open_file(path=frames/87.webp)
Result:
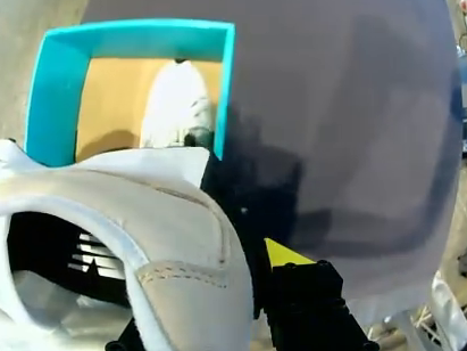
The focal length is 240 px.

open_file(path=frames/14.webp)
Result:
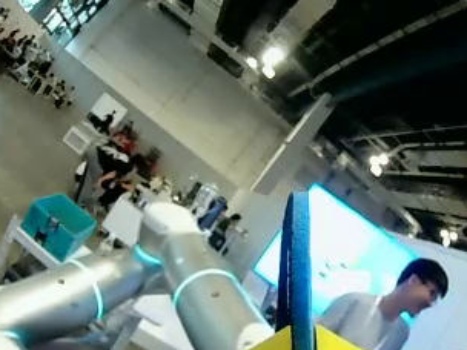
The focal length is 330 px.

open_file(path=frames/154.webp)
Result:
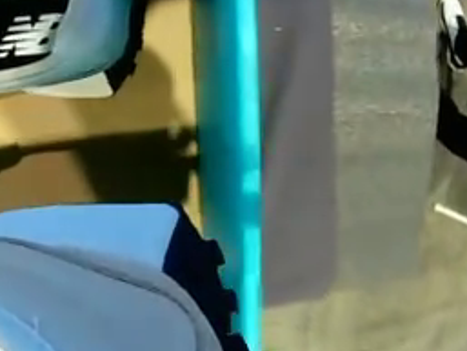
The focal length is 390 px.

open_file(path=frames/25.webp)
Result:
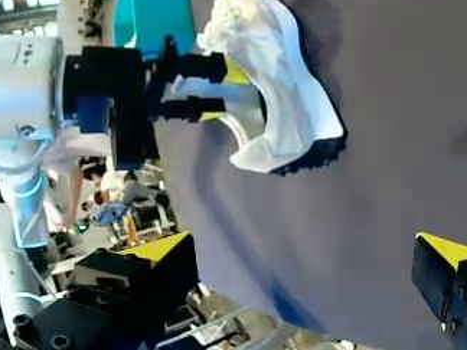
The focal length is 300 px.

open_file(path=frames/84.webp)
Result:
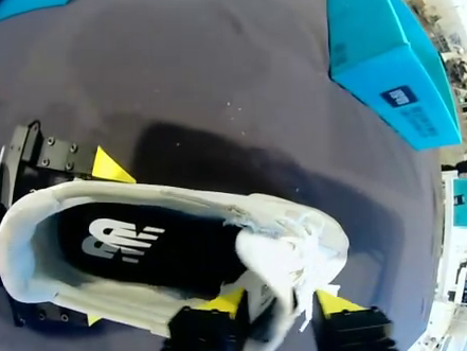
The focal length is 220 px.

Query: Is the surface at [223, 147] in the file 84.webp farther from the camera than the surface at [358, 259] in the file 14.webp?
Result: No
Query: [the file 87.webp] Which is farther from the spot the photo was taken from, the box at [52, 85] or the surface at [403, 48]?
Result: The surface at [403, 48]
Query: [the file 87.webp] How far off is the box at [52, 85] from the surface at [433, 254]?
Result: About 94.8 centimetres
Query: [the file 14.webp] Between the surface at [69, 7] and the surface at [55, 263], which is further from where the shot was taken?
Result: The surface at [69, 7]
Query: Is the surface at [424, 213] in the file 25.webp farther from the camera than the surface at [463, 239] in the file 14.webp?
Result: No
